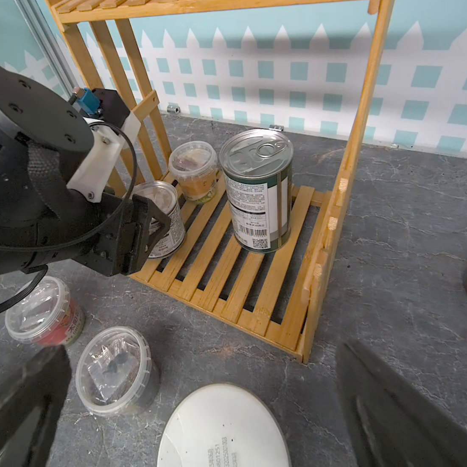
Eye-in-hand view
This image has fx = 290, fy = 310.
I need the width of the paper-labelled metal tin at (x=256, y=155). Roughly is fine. From the image, the width of the paper-labelled metal tin at (x=256, y=155) is estimated at 67mm.
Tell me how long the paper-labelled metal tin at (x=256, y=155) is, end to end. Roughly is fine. The longest measurement of the paper-labelled metal tin at (x=256, y=155) is around 139mm.
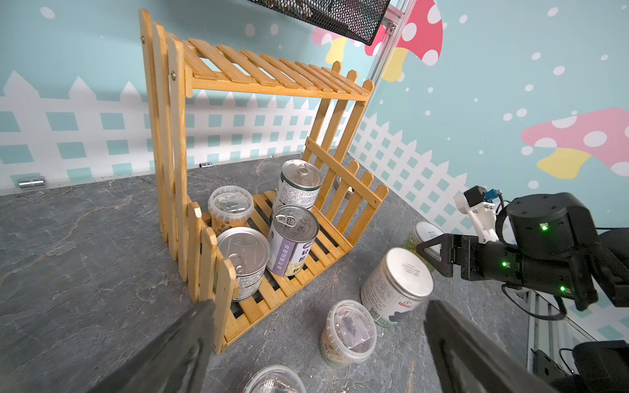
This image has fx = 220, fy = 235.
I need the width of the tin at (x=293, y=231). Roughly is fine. From the image, the width of the tin at (x=293, y=231) is estimated at 66mm.
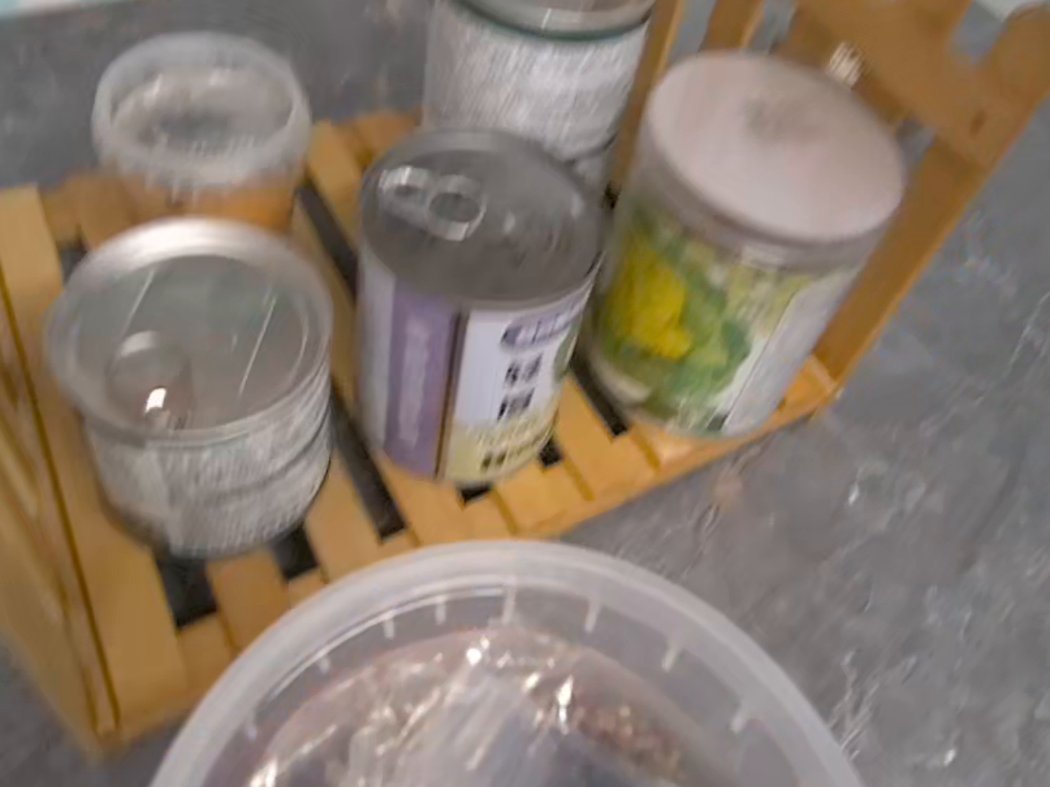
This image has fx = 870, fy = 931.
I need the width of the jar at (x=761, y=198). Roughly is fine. From the image, the width of the jar at (x=761, y=198) is estimated at 76mm.
